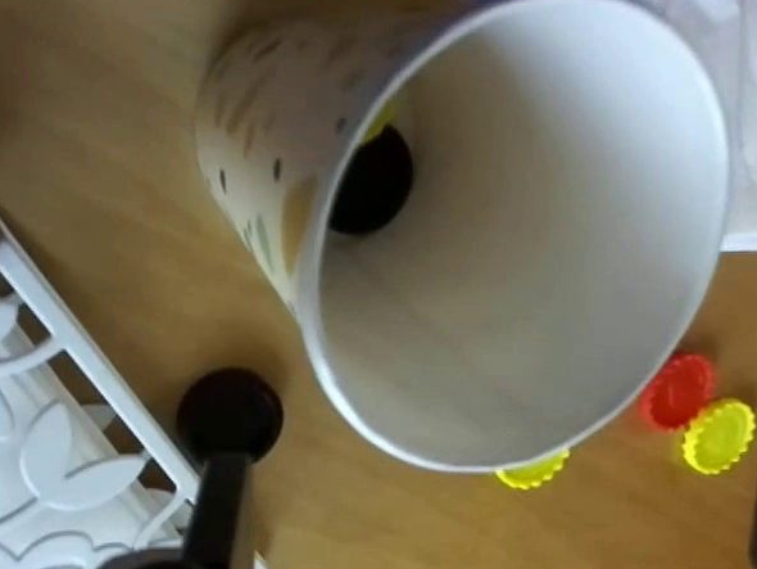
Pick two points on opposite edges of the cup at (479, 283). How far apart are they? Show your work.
Real span ≈ 8.6 cm
Opposite edges: (444, 12), (504, 467)
Span in the image = √((504 − 444)² + (467 − 12)²) = 459 px
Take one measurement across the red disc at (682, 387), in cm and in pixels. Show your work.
Real span ≈ 3.3 cm
Opposite edges: (650, 425), (707, 359)
Span in the image = √((707 − 650)² + (425 − 359)²) = 87 px
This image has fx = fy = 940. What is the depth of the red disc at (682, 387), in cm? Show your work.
Depth = focal length × real span ÷ span in the image = 940 × 3.3 ÷ 87 = 35.7 cm
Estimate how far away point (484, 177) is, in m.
0.233
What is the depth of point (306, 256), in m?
0.155
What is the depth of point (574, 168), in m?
0.206
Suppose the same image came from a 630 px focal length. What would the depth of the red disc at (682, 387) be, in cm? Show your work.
Depth = focal length × real span ÷ span in the image = 630 × 3.3 ÷ 87 = 23.9 cm
